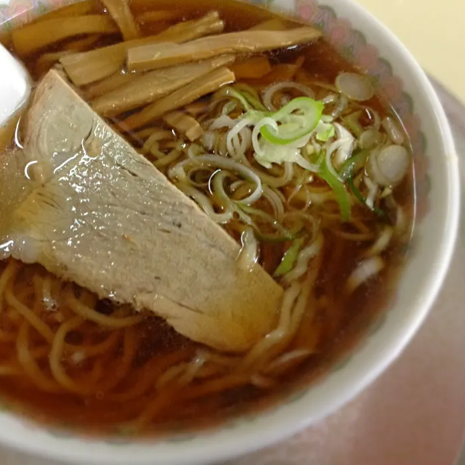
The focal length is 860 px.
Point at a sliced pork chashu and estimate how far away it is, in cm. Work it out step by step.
Position in the image: (116, 225)
Edge pixels: (9, 153), (271, 329)
Size in pixels = sqrt((271 - 9)**2 + (329 - 153)**2) = 316 px
True size ~ 11.0 cm
Depth = focal length * true size / size in pixels = 860 * 11.0 / 316 = 29.9 cm
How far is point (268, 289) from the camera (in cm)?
28.6
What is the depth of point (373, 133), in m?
0.311
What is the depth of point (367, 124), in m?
0.315
